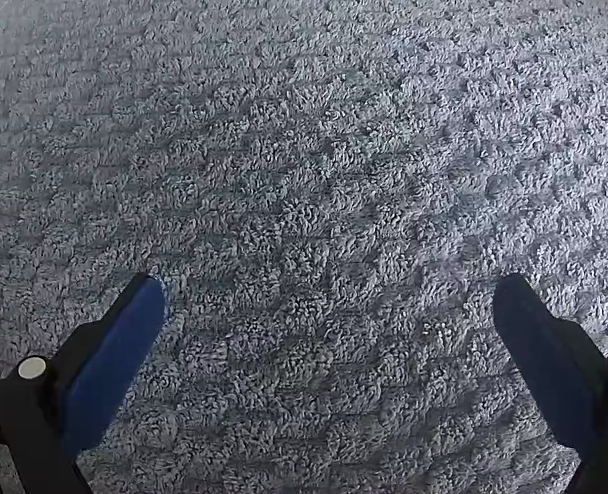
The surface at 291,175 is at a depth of 21.5 centimetres.
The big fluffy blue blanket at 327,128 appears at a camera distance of 22.3 centimetres.
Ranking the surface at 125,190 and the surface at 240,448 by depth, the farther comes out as the surface at 125,190.
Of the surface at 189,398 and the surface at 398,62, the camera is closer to the surface at 189,398.
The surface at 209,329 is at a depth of 18.9 centimetres.
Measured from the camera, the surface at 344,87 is 23.5 centimetres away.
